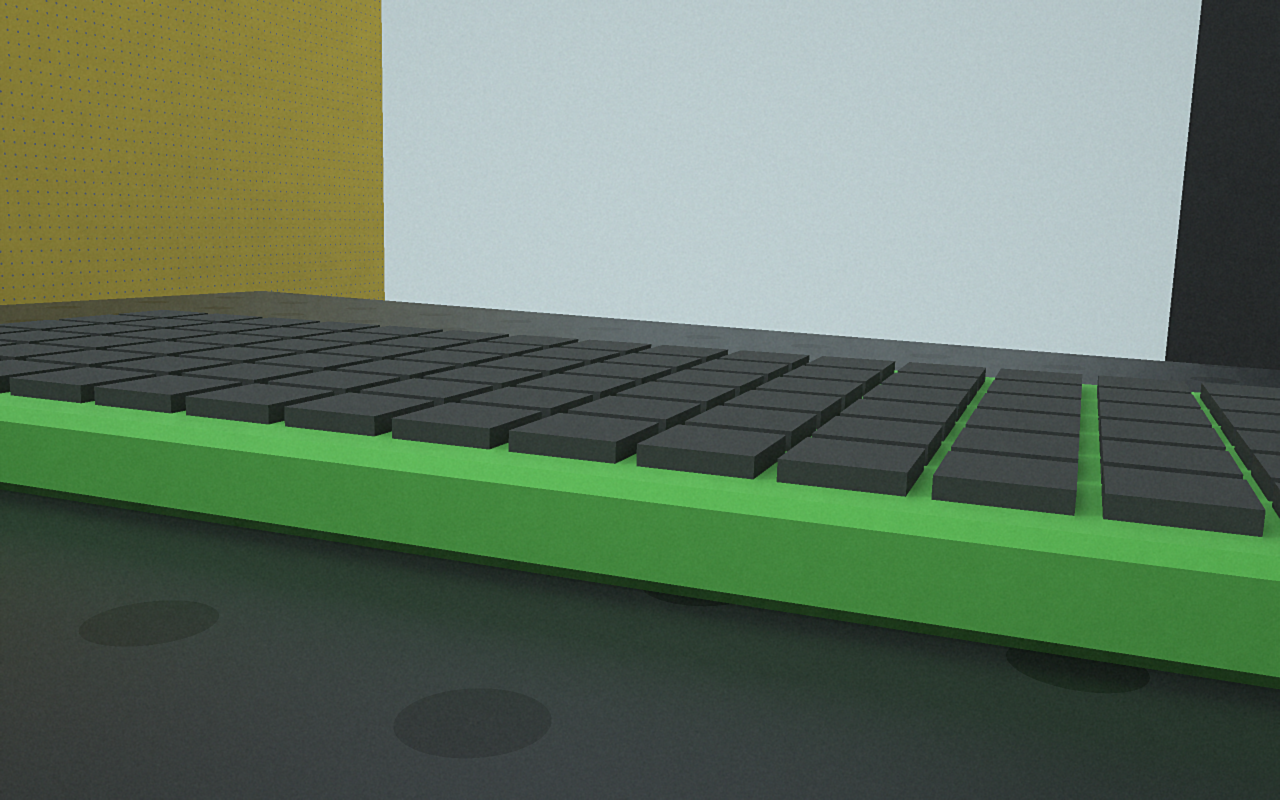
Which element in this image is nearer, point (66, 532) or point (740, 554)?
point (740, 554)

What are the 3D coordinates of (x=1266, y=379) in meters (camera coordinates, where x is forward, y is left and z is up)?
(0.360, -0.203, 0.007)

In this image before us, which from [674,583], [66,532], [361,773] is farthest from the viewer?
[66,532]

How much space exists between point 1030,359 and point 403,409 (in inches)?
11.40

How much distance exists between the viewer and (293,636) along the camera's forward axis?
4.81 inches

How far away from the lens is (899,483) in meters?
0.13

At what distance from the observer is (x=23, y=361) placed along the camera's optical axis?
8.15 inches

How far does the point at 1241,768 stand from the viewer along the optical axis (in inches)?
3.85

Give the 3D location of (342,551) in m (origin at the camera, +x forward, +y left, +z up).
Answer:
(0.153, 0.041, -0.021)

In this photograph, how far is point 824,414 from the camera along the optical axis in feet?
0.58

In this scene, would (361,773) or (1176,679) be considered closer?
(361,773)

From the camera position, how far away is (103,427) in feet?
0.56

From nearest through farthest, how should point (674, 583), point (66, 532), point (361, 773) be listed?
point (361, 773) → point (674, 583) → point (66, 532)

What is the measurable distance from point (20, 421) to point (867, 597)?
0.13 metres

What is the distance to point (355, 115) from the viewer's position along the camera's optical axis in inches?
182.99

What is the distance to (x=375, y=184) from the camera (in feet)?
15.82

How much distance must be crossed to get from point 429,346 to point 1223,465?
6.35 inches

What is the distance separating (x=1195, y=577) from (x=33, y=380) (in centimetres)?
17.5

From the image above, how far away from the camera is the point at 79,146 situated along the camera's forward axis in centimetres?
336.4

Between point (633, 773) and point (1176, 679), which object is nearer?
point (633, 773)

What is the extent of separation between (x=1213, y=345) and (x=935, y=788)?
0.66 metres

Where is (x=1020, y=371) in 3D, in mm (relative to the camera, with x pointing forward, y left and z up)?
(230, -79, 6)

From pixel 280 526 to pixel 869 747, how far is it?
9.4 cm
